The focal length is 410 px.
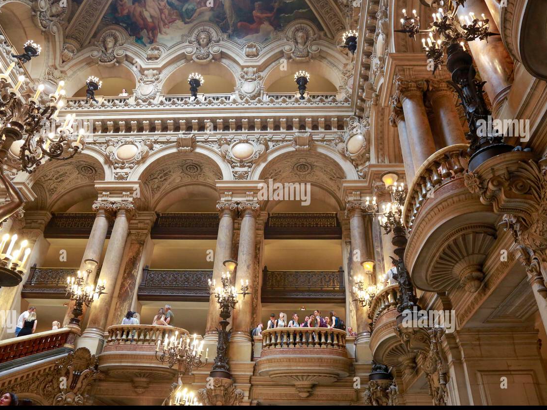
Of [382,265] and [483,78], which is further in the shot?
[382,265]

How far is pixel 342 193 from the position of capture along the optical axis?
46.4 ft

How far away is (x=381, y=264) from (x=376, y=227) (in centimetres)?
131

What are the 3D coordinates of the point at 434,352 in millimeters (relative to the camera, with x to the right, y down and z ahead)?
(2641, 2427, 6600)

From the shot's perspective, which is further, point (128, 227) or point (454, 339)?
point (128, 227)

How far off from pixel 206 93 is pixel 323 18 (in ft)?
19.7

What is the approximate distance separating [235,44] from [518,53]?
16.4m

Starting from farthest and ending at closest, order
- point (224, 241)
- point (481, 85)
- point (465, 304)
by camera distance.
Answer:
point (224, 241) > point (465, 304) > point (481, 85)

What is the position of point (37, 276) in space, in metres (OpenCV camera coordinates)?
(-8.40, 2.55, 14.77)

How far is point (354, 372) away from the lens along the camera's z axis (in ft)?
33.5

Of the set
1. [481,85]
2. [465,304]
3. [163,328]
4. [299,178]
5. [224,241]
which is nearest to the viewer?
[481,85]

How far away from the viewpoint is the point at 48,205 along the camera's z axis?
16493 millimetres

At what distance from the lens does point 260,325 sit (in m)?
11.8

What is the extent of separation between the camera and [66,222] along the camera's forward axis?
16331 millimetres

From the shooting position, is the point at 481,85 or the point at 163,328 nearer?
the point at 481,85

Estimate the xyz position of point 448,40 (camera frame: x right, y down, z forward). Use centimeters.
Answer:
(198, -186, 462)

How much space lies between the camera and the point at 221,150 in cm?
1502

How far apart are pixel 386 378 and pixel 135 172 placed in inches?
417

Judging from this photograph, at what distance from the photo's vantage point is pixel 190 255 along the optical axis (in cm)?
1774

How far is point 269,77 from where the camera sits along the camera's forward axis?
17.4 meters

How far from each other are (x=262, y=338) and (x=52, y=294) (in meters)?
8.05

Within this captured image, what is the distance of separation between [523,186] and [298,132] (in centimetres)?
1154

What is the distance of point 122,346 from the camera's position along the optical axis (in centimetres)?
1050
